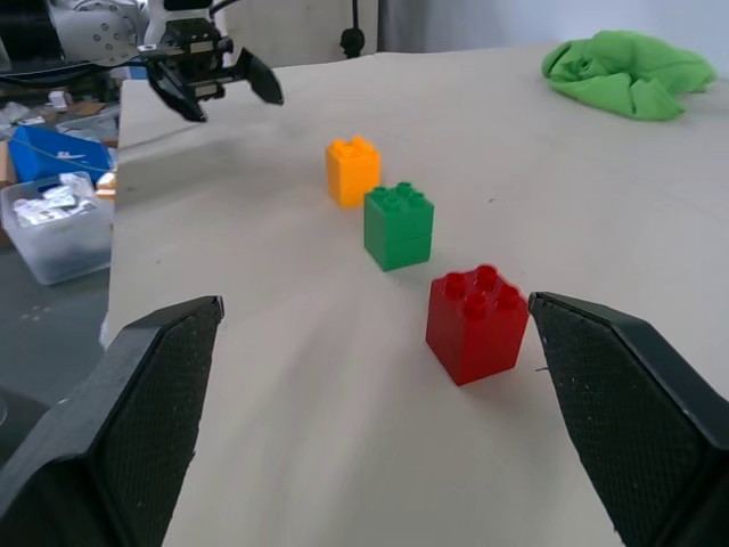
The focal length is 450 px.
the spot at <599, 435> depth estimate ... 7.6 centimetres
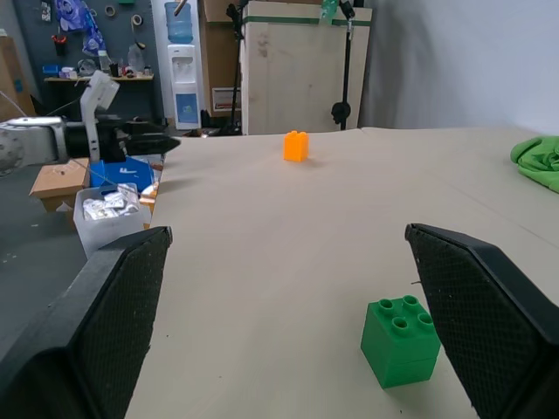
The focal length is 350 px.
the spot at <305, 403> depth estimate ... 18.8 centimetres
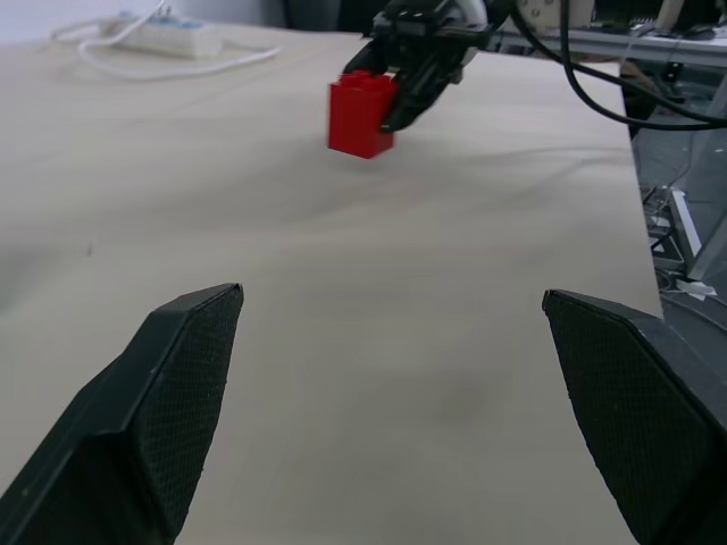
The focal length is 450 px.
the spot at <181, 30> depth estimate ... 59.1 centimetres
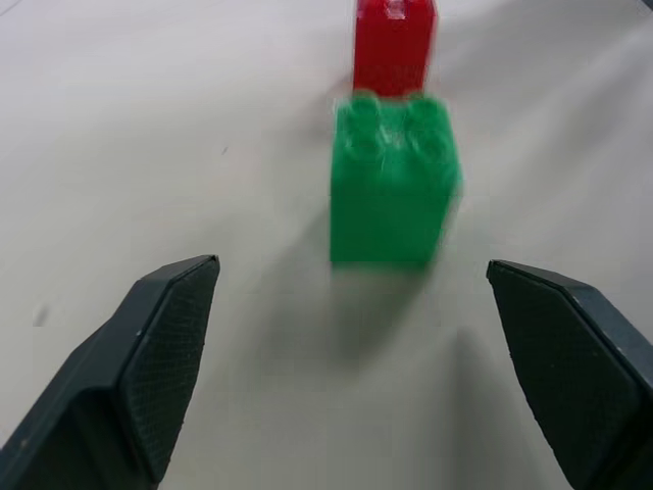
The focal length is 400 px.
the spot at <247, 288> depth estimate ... 11.7 centimetres
